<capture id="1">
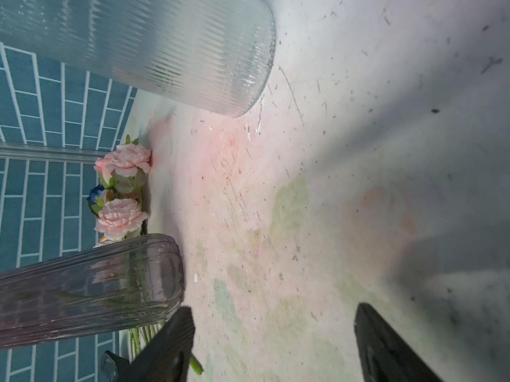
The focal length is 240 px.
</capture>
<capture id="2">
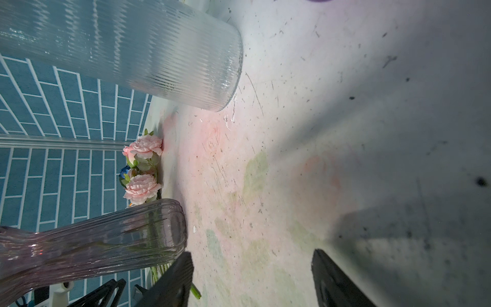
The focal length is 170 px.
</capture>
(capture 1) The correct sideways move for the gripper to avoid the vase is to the right.
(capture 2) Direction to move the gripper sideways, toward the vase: left.
